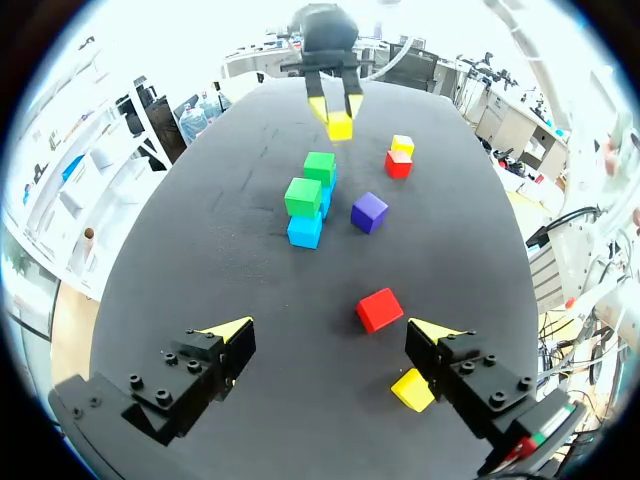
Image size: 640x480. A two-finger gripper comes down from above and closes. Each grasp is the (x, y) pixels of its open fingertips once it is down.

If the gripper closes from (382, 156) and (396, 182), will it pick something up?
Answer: Yes

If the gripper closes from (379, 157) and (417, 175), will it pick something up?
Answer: Yes

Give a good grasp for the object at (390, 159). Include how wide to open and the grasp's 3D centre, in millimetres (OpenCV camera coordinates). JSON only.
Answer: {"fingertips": [[378, 155], [414, 183]], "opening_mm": 78, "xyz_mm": [102, -116, 298]}

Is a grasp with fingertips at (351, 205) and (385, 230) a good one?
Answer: Yes

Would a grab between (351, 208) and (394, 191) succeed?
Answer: No

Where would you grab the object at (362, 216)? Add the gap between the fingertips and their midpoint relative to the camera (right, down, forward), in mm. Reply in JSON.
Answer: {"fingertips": [[341, 227], [391, 209]], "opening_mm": 70, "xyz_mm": [46, -31, 249]}

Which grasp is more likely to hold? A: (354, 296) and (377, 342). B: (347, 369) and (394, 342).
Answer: A

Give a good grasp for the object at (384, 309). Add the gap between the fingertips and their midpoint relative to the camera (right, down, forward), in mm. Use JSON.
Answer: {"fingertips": [[352, 326], [399, 300]], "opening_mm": 53, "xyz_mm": [46, 67, 193]}

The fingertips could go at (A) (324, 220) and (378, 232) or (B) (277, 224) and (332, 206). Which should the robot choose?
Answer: B

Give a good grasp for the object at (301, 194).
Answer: [[279, 213], [329, 217]]

